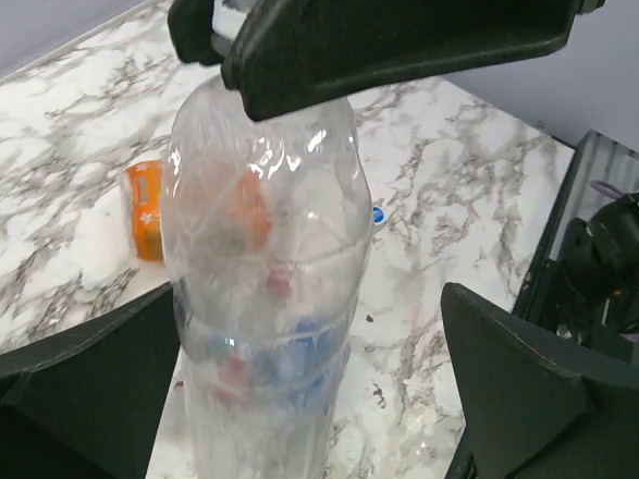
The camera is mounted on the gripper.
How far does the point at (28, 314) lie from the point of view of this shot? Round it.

42 centimetres

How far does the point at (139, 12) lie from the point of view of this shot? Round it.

69 centimetres

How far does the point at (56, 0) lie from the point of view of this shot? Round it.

59 centimetres

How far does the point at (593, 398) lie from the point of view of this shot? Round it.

6 centimetres

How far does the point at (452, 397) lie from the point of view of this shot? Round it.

44 centimetres

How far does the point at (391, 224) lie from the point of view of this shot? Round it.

55 centimetres

